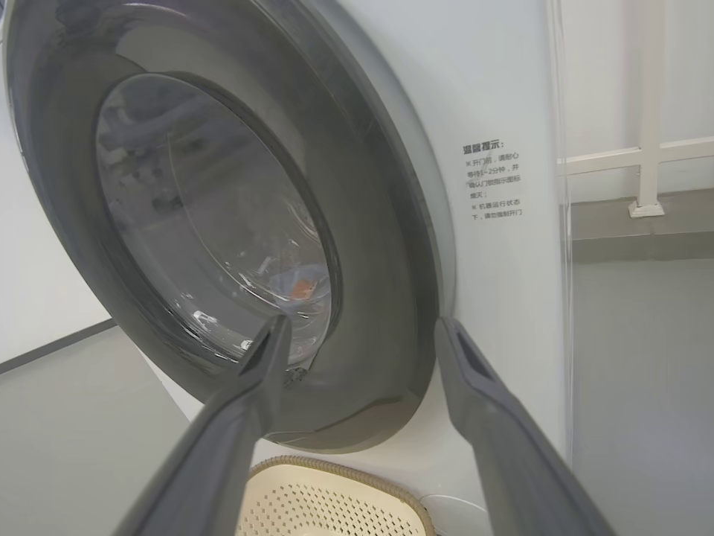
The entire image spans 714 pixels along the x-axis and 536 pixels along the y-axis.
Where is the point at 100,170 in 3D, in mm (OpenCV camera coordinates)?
(-269, -101, 379)

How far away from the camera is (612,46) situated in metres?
0.888

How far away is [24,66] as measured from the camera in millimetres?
297

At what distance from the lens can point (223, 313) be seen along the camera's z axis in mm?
462

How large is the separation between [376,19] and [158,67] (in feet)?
0.524

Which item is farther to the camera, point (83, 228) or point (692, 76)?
point (692, 76)

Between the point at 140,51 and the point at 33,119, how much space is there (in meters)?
0.165

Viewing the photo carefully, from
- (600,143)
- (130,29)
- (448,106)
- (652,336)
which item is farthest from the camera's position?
(600,143)

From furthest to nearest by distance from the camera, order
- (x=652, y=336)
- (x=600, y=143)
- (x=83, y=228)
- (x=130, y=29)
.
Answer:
(x=600, y=143), (x=652, y=336), (x=83, y=228), (x=130, y=29)

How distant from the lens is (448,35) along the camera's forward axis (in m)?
0.199

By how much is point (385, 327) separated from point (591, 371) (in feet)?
1.947

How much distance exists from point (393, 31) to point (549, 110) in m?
0.094

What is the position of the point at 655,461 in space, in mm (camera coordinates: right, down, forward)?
(419, 271, 482)

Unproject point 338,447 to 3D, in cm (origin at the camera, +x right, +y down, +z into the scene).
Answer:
(-2.0, 18.4, 35.8)

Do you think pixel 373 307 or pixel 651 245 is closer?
pixel 373 307

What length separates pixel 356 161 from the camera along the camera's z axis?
0.680 ft

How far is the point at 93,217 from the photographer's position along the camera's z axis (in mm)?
411

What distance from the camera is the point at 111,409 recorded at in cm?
95.6

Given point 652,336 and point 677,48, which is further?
point 677,48

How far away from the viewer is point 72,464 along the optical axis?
0.787 m

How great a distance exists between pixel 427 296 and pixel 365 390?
11.7 centimetres

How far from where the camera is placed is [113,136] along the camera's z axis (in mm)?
354

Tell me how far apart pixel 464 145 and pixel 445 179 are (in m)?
0.022
